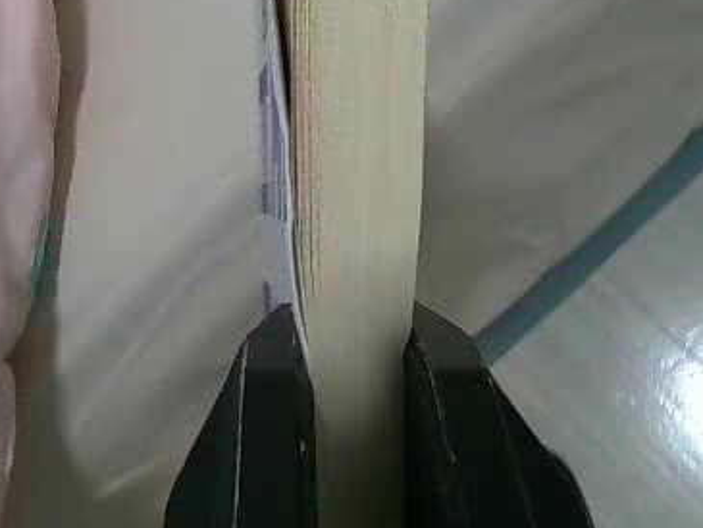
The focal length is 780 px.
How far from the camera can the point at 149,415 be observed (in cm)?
29.8

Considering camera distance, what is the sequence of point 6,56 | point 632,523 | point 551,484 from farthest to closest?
point 632,523, point 6,56, point 551,484

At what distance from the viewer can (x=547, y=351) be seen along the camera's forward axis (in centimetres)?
66.0

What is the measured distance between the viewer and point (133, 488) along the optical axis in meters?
0.320

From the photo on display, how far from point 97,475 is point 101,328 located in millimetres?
64

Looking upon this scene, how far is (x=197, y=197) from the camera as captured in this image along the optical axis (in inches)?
10.87

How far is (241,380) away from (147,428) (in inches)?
9.15

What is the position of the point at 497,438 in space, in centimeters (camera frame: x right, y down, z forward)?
(1.4, 1.7, 7.8)

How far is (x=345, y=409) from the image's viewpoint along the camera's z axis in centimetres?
9.0

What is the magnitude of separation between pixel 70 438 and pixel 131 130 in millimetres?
121

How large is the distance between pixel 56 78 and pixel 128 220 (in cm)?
6.8

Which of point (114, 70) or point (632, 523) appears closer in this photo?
point (114, 70)

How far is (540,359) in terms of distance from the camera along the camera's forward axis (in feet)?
2.168

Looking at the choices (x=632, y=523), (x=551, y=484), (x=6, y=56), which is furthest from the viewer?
(x=632, y=523)

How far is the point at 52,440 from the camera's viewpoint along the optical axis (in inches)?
11.46

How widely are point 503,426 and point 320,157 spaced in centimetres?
3.5

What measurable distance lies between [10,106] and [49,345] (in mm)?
91

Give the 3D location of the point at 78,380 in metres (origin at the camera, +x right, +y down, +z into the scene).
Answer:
(-0.102, 0.044, 0.286)

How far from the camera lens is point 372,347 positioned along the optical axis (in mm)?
90

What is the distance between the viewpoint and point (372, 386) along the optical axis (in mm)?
90

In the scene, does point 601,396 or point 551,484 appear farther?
point 601,396

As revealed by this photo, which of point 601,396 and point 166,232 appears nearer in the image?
point 166,232

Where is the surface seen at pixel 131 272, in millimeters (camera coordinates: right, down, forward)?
(-81, 3, 281)
